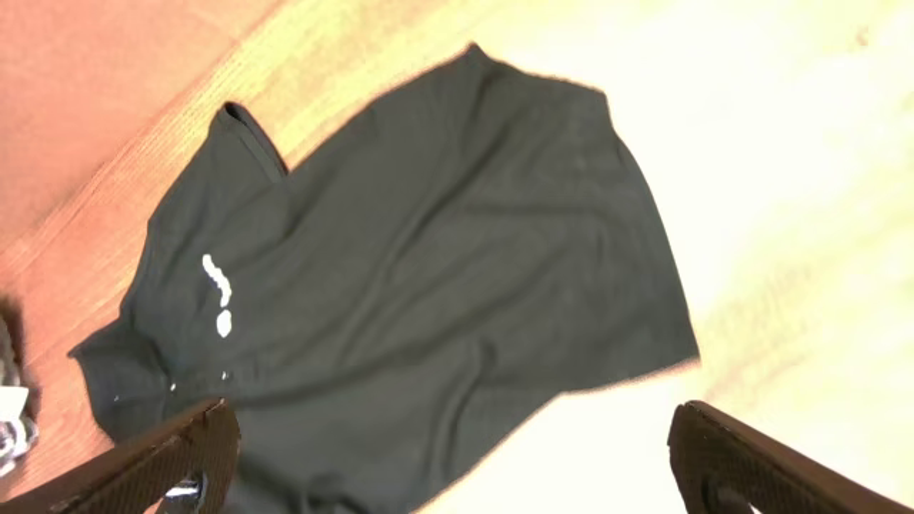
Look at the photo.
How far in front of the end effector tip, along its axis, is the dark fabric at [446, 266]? Around 30.6 centimetres to go.
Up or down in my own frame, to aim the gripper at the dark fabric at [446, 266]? Move the gripper down.
